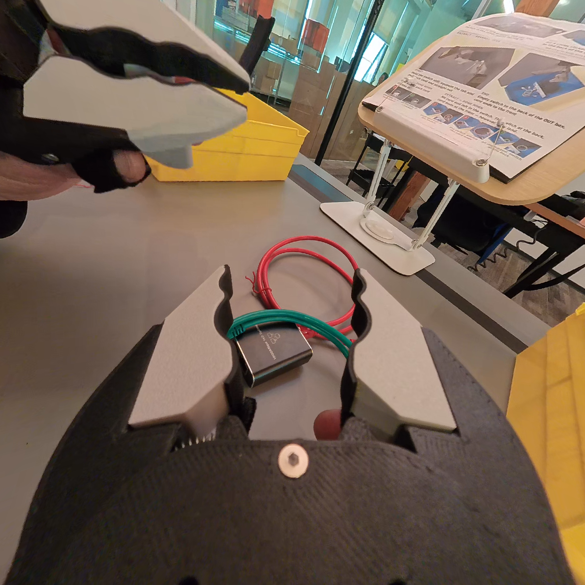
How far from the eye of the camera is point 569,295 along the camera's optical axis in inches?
119.61

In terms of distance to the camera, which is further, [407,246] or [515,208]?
[515,208]

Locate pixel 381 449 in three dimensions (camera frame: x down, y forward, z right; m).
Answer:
(0.033, 0.051, 0.019)

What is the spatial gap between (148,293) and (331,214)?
1.199 feet

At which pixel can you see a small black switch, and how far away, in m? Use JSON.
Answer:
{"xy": [272, 351], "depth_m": 0.200}

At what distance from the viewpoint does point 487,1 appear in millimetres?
2628

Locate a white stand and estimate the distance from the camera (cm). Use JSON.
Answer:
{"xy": [380, 234], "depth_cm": 47.9}

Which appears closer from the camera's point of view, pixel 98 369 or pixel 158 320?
pixel 98 369

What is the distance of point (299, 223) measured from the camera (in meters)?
0.421

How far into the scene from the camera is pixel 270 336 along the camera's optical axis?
8.25 inches

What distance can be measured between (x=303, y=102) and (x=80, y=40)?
3.754 metres

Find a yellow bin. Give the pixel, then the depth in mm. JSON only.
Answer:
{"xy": [240, 152], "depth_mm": 408}

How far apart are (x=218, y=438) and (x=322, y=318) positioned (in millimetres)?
229

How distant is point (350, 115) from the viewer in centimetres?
331.3

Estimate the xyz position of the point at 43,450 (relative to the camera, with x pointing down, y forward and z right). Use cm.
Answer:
(8.7, 13.5, -13.7)

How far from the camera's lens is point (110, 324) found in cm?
19.6

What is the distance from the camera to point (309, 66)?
291.3cm

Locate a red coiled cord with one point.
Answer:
(303, 250)

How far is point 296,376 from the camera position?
0.716ft

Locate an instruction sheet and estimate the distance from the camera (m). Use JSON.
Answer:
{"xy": [494, 79], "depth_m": 0.367}

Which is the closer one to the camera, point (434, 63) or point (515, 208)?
point (434, 63)

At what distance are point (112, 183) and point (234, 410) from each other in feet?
0.453

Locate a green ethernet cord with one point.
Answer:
(285, 316)
